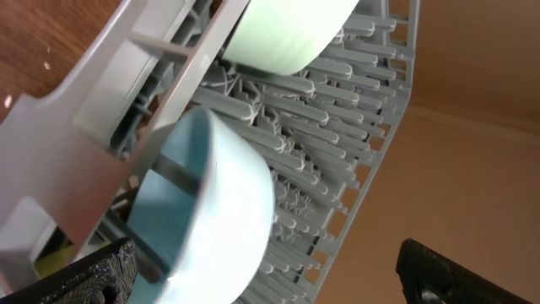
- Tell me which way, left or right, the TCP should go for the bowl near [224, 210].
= left
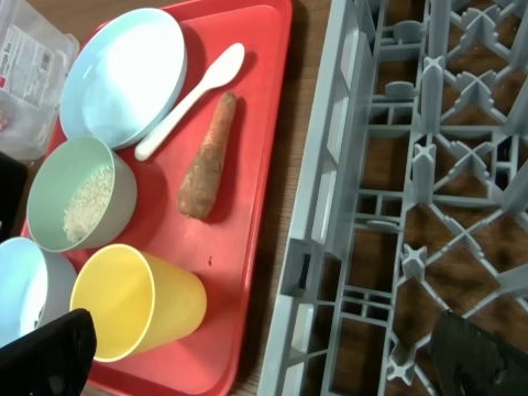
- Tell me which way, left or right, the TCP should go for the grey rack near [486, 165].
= right
